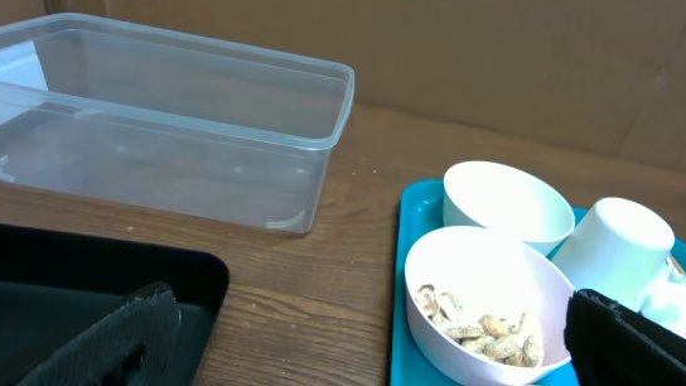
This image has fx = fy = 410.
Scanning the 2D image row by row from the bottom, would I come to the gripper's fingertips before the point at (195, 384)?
No.
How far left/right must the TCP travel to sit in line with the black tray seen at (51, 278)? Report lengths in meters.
Maybe 0.205 m left.
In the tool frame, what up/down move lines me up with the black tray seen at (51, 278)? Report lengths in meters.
In the gripper's frame, the vertical correction needed to align with the black tray seen at (51, 278) is 0.110 m down.
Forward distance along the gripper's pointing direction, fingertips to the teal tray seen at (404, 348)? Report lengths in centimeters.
11.6 cm forward.
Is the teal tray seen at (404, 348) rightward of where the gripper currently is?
Yes.
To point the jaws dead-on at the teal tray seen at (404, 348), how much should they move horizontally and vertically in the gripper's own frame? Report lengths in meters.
The alignment correction needed for the teal tray seen at (404, 348) in the gripper's own frame is 0.021 m right and 0.158 m down.
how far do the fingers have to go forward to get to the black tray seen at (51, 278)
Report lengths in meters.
The black tray seen at (51, 278) is 0.128 m ahead.
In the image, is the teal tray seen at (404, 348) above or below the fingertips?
In the image, the teal tray seen at (404, 348) is below the fingertips.
